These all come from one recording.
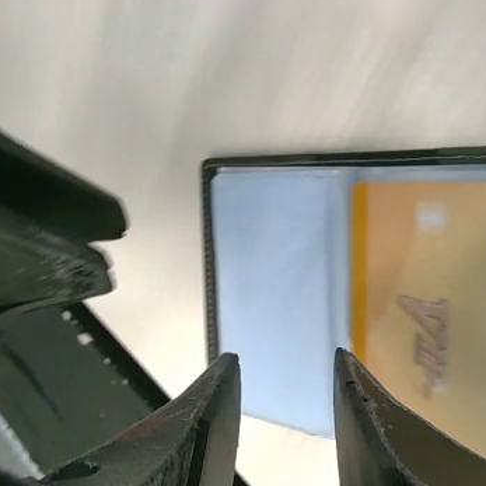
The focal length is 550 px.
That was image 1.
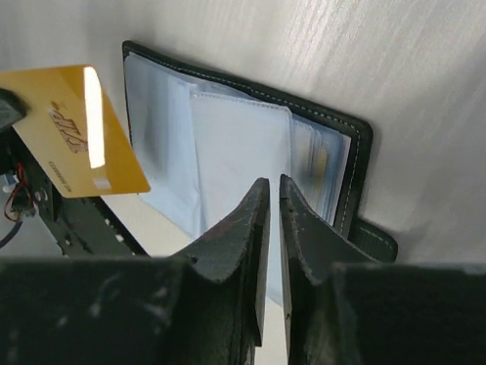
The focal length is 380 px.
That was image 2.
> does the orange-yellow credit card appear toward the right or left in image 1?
right
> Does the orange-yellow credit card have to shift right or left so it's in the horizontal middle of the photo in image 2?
right
